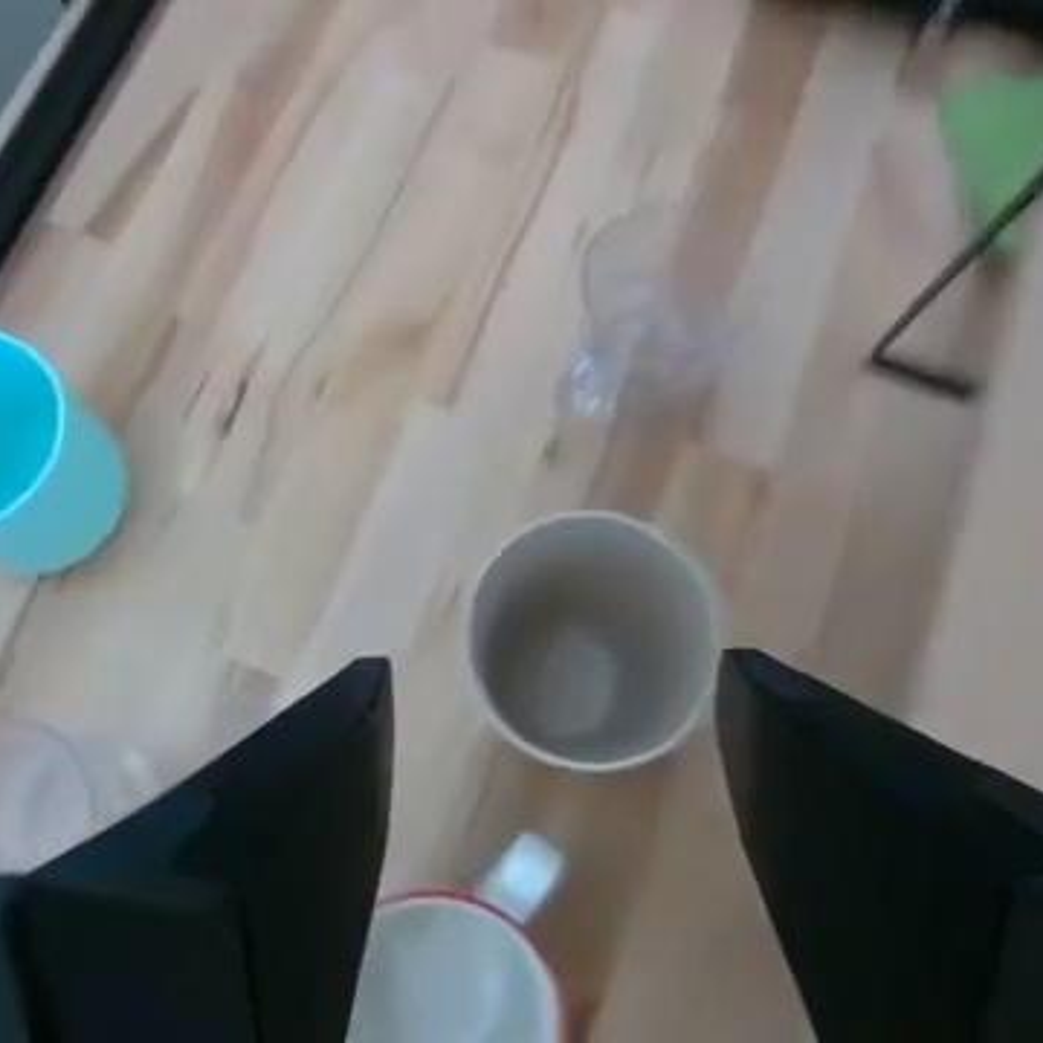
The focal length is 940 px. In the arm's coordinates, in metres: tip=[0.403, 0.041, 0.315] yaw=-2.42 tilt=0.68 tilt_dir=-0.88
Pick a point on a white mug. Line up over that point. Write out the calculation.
White mug: pixel (456, 995)
Going straight down, the gripper lands at: (476, 812)
Offset right in the picture ~ -0.009 m
Offset up in the picture ~ -0.060 m
Picture right, in the arm's axes = (cos(yaw), sin(yaw)) = (cos(-2.42), sin(-2.42)) = (-0.751, -0.661)
Picture up, in the arm's axes = (-sin(yaw), cos(yaw)) = (0.661, -0.751)
Move = offset right * picture right + offset up * picture up = -0.009 * (-0.751, -0.661) + (-0.060) * (0.661, -0.751) = (-0.033, 0.051) m
New position = tip + move = (0.403, 0.041) + (-0.033, 0.051) = (0.370, 0.092) m
Distance to move = sqrt((-0.033)**2 + 0.051**2) = 0.061 m
Lined up already (within 0.02 m)? 0.061 >= 0.02, so no
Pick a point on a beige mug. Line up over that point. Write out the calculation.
Beige mug: pixel (598, 638)
Going straight down, the gripper lands at: (476, 812)
Offset right in the picture ~ 0.056 m
Offset up in the picture ~ 0.076 m
Picture right, in the arm's axes = (cos(yaw), sin(yaw)) = (cos(-2.42), sin(-2.42)) = (-0.751, -0.661)
Picture up, in the arm's axes = (-sin(yaw), cos(yaw)) = (0.661, -0.751)
Move = offset right * picture right + offset up * picture up = 0.056 * (-0.751, -0.661) + 0.076 * (0.661, -0.751) = (0.008, -0.094) m
New position = tip + move = (0.403, 0.041) + (0.008, -0.094) = (0.411, -0.053) m
Distance to move = sqrt(0.008**2 + (-0.094)**2) = 0.094 m
Lined up already (within 0.02 m)? 0.094 >= 0.02, so no
